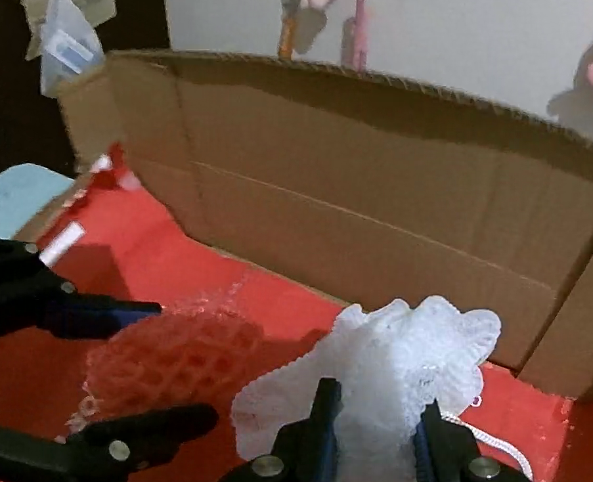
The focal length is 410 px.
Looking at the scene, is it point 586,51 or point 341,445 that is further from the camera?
point 586,51

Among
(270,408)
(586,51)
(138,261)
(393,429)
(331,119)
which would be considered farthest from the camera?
(586,51)

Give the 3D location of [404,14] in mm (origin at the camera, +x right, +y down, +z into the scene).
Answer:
(230, -552, 836)

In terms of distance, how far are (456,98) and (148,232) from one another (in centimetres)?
21.4

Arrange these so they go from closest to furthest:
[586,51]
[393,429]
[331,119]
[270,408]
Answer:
[393,429] → [270,408] → [331,119] → [586,51]

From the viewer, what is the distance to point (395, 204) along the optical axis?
168mm

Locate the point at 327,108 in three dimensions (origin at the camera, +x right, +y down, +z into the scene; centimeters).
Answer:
(1.1, -5.4, 15.8)

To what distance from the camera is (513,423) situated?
0.544 ft

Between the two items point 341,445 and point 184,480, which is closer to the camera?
point 341,445

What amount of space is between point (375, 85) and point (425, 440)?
0.119 m

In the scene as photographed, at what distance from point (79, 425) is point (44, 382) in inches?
1.53

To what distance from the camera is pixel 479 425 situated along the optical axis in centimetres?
16.9

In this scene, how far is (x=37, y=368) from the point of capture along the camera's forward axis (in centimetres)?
20.2

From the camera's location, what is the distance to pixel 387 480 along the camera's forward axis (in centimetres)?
8.9

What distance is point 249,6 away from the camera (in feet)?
3.464

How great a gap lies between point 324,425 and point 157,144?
0.674 ft

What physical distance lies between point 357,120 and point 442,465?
0.126 meters

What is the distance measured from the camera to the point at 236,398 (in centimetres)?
13.7

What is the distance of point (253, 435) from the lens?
12.6 cm

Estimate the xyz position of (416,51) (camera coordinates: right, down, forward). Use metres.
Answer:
(0.270, -0.473, 0.880)

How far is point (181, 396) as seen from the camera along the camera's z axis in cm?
12.8

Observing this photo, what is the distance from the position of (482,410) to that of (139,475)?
178mm

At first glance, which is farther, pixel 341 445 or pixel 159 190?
pixel 159 190
